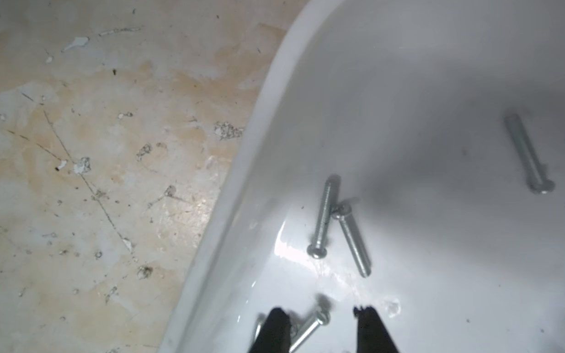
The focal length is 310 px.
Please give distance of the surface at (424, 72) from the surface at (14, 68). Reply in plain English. Straight-line distance, the surface at (424, 72) to the surface at (14, 68): 7.6 inches.
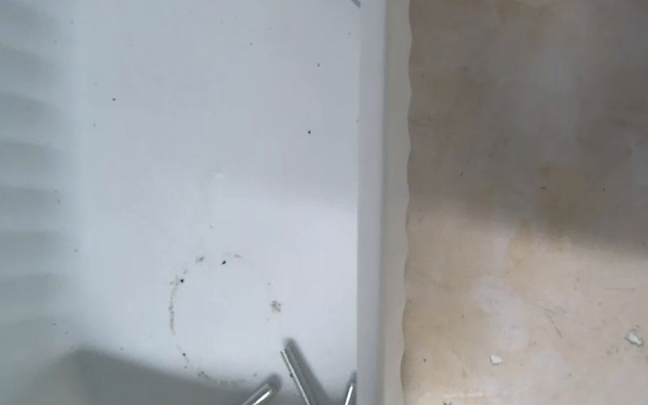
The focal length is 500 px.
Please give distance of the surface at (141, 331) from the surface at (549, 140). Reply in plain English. Straight-line distance, the surface at (141, 331) to the surface at (549, 140): 6.6 inches.
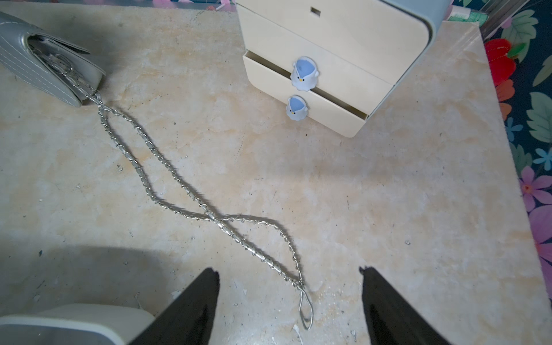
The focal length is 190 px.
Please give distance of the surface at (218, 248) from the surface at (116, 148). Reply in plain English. Straight-line distance, the surface at (218, 248) to the surface at (116, 148): 7.7 inches.
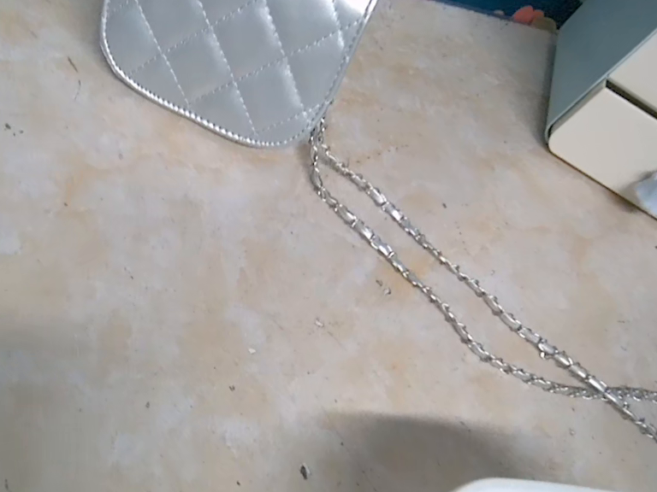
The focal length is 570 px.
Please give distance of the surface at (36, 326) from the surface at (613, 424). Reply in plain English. Straight-line distance, the surface at (36, 326) to the surface at (613, 424): 13.6 inches.
